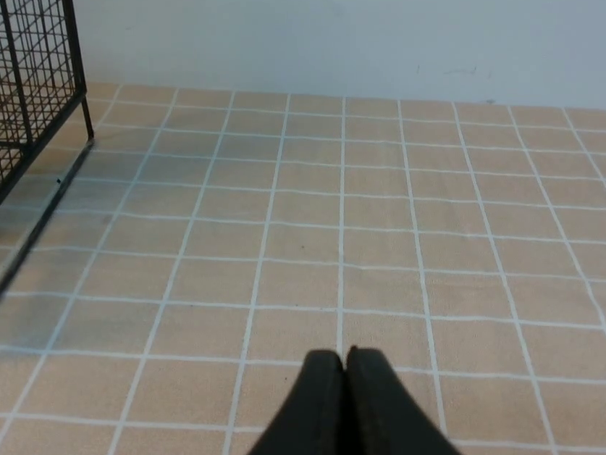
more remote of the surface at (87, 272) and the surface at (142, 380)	the surface at (87, 272)
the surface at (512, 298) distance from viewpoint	0.394 metres
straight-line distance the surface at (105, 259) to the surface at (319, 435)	0.349 metres
